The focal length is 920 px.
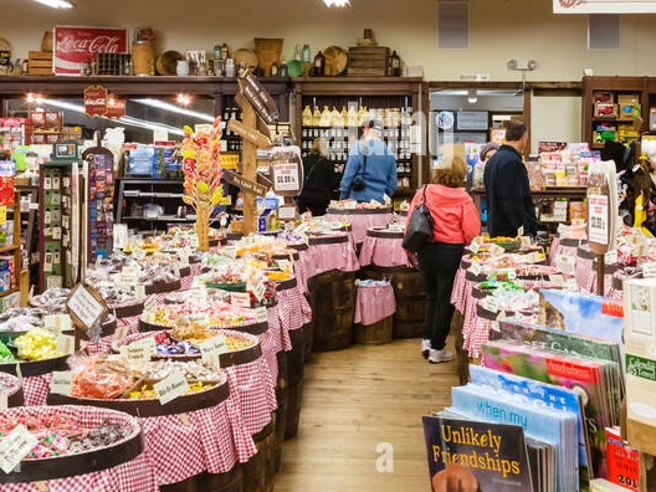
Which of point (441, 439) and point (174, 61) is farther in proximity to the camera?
point (174, 61)

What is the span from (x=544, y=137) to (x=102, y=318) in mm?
9346

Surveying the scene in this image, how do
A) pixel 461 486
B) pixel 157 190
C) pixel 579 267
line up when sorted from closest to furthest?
pixel 461 486
pixel 579 267
pixel 157 190

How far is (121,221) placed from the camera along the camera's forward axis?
470 inches

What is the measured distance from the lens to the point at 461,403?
2.11 m

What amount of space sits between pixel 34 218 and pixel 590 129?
282 inches

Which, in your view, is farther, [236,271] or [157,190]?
[157,190]

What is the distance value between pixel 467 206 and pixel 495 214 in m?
0.58

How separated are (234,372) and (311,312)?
404 centimetres

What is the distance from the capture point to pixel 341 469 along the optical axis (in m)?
5.47

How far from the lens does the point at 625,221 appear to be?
11450 millimetres

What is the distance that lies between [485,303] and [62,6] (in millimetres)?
9180

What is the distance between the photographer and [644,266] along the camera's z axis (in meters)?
5.01

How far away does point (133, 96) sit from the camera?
12891 mm

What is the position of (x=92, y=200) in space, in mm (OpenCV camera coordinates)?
(-2587, -518, 10342)

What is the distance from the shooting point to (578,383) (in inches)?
84.4

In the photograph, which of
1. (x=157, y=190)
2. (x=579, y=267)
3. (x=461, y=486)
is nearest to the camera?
(x=461, y=486)

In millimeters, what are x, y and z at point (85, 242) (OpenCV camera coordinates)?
(-2568, -49, 9983)

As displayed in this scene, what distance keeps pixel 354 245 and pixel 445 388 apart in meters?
2.32

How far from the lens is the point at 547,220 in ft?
32.9

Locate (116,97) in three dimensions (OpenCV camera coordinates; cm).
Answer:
(-291, -207, 1284)

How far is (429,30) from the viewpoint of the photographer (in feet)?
41.4

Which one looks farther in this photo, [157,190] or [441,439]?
[157,190]
